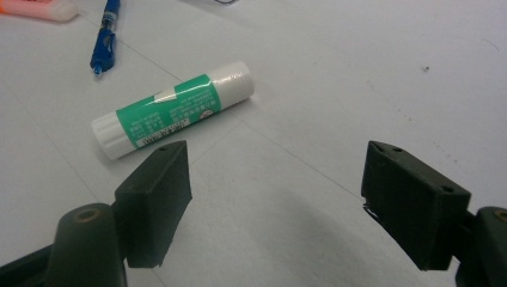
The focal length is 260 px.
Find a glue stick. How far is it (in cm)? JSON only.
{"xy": [172, 109], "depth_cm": 15.0}
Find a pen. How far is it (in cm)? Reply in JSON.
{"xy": [105, 36], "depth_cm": 22.3}
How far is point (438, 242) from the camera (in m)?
0.068
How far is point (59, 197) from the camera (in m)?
0.143
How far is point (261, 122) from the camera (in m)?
0.170
